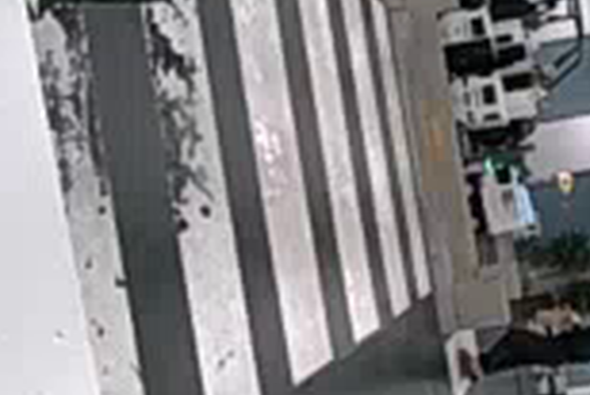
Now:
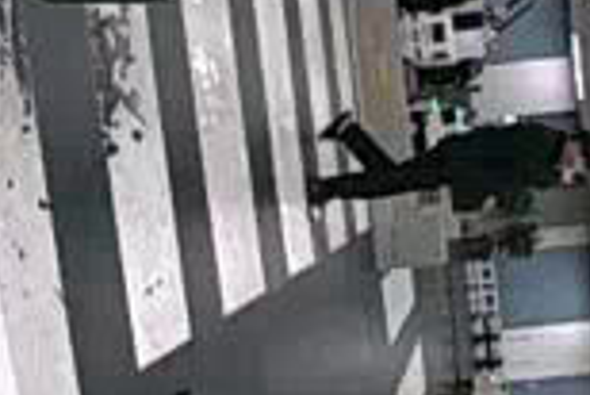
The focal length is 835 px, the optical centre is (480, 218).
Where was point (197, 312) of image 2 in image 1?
[267, 382]
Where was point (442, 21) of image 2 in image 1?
[492, 83]
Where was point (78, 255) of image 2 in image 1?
[153, 330]
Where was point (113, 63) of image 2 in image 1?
[181, 142]
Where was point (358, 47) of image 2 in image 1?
[412, 114]
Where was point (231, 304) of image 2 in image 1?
[300, 373]
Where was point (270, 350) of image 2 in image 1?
out of view
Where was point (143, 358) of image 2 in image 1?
out of view
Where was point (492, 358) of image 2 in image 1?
out of view
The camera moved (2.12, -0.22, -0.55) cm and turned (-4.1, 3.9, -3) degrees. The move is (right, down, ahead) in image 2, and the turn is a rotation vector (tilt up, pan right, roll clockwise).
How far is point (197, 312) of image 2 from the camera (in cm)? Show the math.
Match in image 1: (267, 382)
Lens distortion: small
Corrected for the turn = (267, 382) rotated by (4.1, -3.9, 3) degrees = (201, 310)
Disparity in x = 201 - 197 = 4 px, too small to triangulate
Estimated depth ≈ 287.5 cm
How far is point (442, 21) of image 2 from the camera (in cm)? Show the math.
Match in image 1: (492, 83)
Lens distortion: small
Corrected for the turn = (492, 83) rotated by (4.1, -3.9, 3) degrees = (444, 20)
Disparity in x = 444 - 442 = 2 px, too small to triangulate
Estimated depth ≈ 912.2 cm
